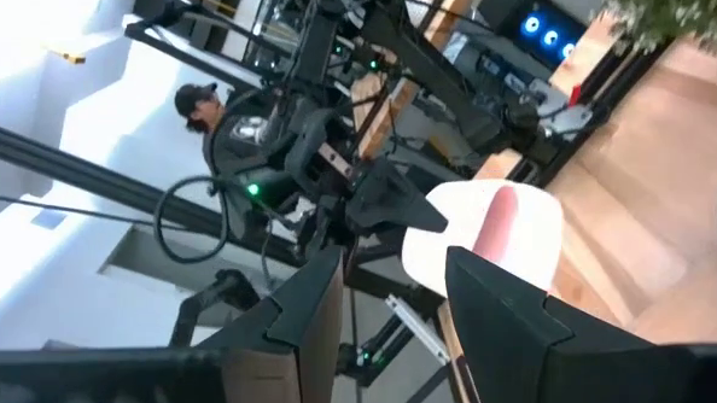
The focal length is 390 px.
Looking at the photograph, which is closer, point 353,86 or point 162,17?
point 162,17

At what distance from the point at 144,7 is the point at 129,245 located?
2.76 meters

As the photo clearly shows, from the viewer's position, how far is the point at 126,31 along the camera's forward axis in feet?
5.17

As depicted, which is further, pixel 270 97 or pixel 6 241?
pixel 6 241

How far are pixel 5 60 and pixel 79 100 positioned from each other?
73.1 cm

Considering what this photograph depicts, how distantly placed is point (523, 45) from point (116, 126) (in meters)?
3.69

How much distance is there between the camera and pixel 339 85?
272.6 centimetres

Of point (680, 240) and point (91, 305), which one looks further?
point (91, 305)

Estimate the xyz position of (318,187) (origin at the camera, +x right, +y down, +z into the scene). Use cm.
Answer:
(-3.4, -1.2, 32.9)

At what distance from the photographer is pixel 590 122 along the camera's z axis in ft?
1.86

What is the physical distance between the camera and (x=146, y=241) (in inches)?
164.84

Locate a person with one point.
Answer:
(205, 112)

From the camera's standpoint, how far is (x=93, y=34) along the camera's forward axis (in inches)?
148.82

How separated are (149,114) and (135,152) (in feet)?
1.31

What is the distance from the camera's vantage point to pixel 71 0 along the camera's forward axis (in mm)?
3341

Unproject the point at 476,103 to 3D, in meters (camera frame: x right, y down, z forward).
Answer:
(0.170, -0.142, 0.559)

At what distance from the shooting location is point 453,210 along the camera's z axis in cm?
29.7

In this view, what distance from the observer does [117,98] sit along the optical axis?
3.79m
